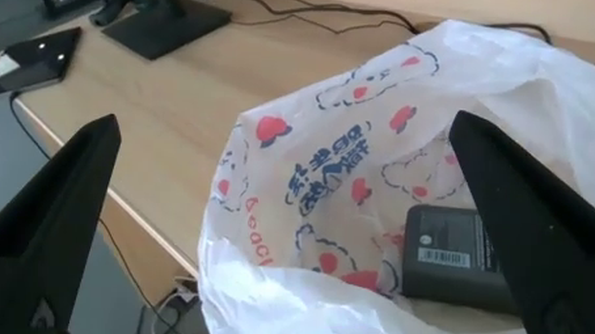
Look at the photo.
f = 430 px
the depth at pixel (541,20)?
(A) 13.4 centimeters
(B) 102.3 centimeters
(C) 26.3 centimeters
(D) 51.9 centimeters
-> D
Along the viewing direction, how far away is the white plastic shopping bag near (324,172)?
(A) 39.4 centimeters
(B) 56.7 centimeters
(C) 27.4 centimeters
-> A
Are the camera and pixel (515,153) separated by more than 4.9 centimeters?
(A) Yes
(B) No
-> A
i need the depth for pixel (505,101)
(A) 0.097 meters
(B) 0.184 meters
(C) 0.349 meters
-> C
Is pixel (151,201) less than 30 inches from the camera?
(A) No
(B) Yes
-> B
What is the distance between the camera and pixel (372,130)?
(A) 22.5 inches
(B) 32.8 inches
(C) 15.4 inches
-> C
